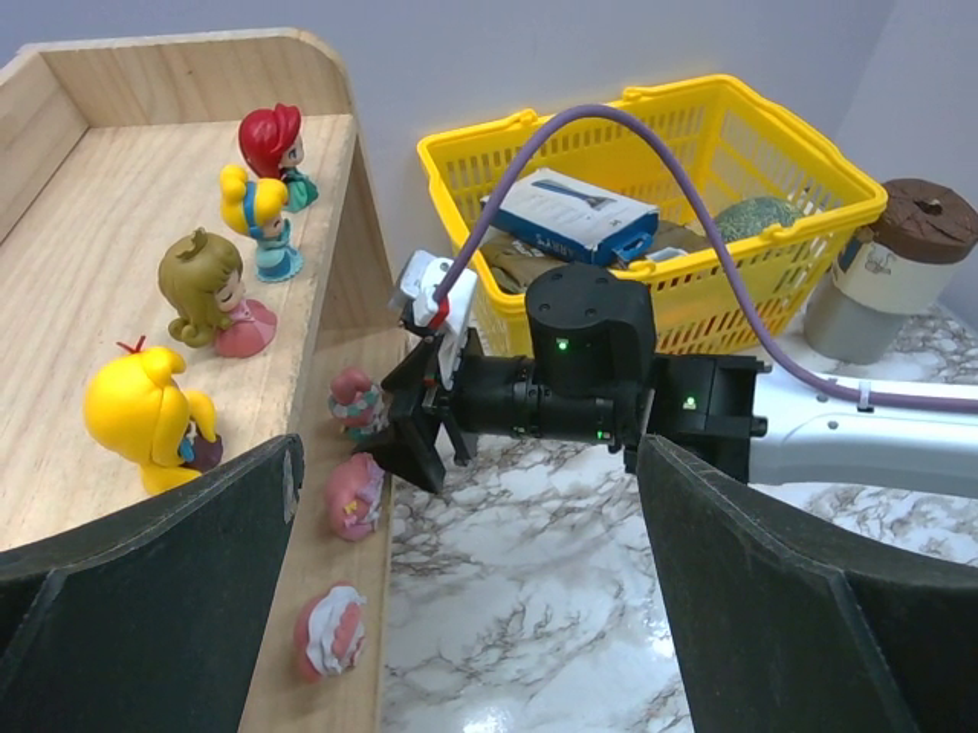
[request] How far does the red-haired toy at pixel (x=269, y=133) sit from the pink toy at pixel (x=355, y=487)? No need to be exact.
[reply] 23 cm.
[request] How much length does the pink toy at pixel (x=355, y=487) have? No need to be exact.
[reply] 6 cm.
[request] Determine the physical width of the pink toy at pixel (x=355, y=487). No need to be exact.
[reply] 4 cm.
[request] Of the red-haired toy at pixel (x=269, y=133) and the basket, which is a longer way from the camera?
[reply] The basket.
